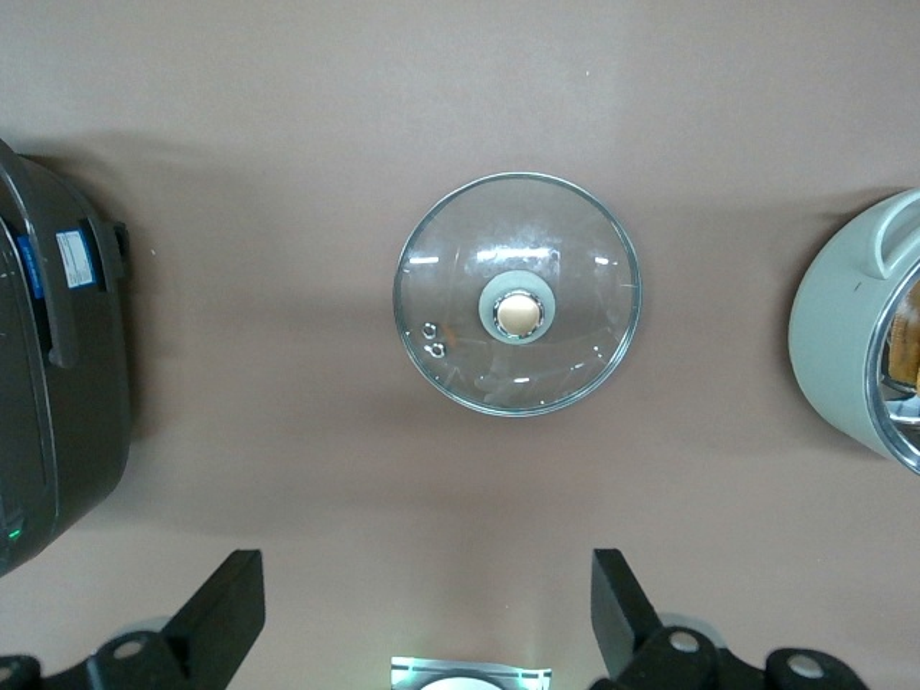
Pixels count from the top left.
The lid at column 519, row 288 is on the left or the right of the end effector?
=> The answer is right.
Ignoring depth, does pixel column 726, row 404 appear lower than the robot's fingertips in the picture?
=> No.
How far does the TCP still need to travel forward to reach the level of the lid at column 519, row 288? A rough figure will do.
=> Around 35 cm to go.
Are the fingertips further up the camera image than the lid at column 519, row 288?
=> No.
